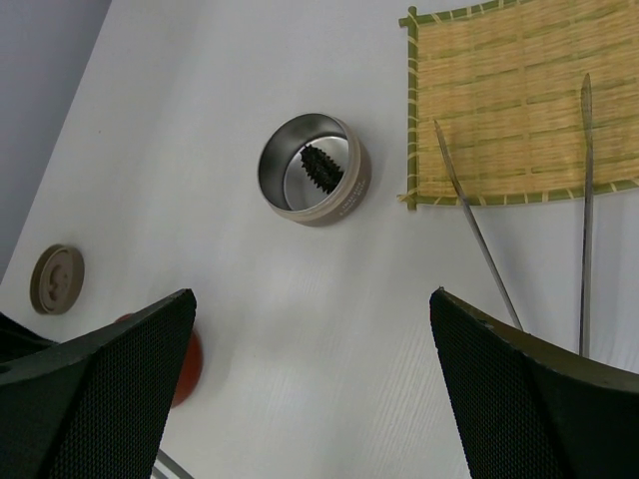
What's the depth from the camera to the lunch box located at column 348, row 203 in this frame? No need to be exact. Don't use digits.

sixteen inches

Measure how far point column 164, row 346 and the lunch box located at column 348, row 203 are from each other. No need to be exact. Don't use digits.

twelve inches

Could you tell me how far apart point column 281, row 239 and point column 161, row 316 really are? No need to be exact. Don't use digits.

thirteen inches

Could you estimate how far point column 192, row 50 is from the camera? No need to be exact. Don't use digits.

twenty-four inches

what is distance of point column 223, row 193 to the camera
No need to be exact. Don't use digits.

twenty inches

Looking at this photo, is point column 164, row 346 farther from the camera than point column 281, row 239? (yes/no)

no

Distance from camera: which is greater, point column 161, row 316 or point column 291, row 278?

point column 291, row 278

